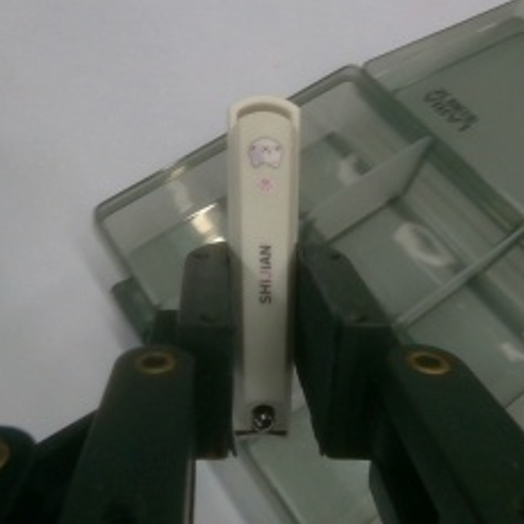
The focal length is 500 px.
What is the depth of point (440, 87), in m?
0.245
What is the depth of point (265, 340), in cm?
9.2
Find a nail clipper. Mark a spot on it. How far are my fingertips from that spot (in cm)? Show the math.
Where the fingertips would meet: pixel (254, 279), depth: about 11.2 cm
Nail clipper: pixel (263, 260), depth: about 8.7 cm
Forward = object depth - fingertip depth = 8.7 - 11.2 = -2.5 cm
Right of the fingertips: about 0.0 cm
Down from the fingertips: about -0.5 cm
Distance = sqrt(forward^2 + right^2 + down^2) = sqrt((-2.5)^2 + 0.0^2 + (-0.5)^2) = 2.5 cm
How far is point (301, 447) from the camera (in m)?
0.184
